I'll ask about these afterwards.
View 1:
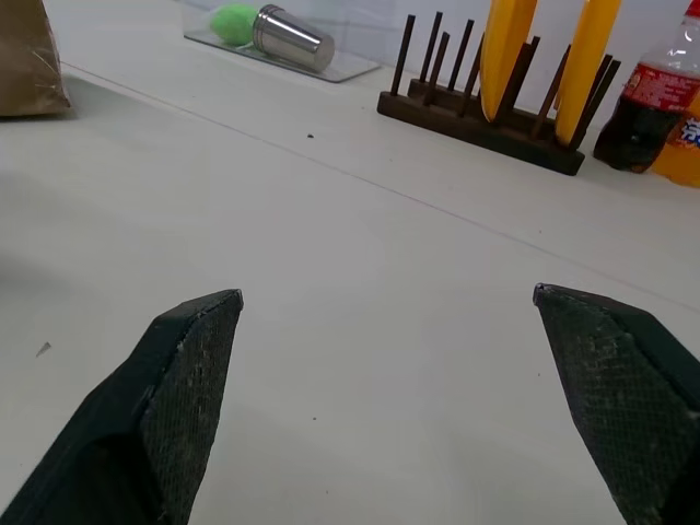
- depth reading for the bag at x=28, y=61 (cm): 29.0
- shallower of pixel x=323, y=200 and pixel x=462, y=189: pixel x=323, y=200
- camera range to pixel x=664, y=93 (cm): 40.2
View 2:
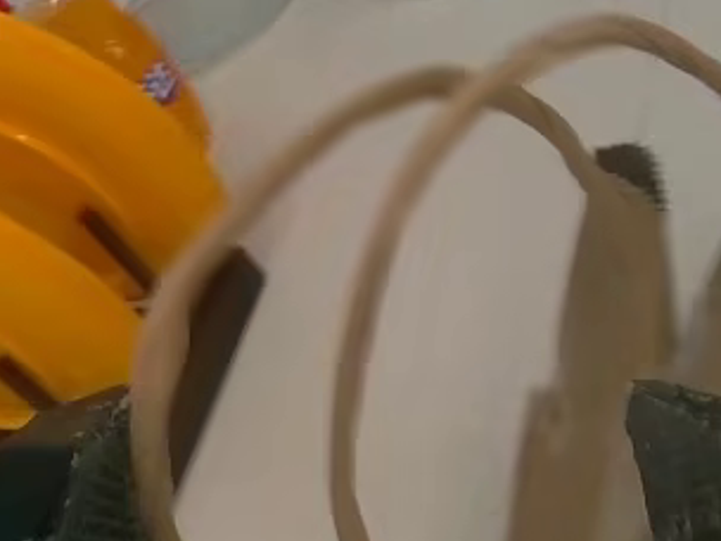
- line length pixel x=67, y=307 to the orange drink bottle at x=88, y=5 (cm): 24.1
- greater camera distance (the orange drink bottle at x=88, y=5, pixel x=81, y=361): orange drink bottle at x=88, y=5
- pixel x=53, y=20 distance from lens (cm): 47.2
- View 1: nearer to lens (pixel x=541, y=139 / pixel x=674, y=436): pixel x=674, y=436
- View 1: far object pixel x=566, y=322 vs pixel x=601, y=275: pixel x=601, y=275
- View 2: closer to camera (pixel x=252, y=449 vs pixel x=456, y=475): pixel x=456, y=475
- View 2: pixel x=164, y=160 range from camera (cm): 34.3
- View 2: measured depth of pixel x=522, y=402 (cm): 33.0
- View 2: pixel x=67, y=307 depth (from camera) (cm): 29.8
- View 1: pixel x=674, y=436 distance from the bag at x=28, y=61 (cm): 38.4
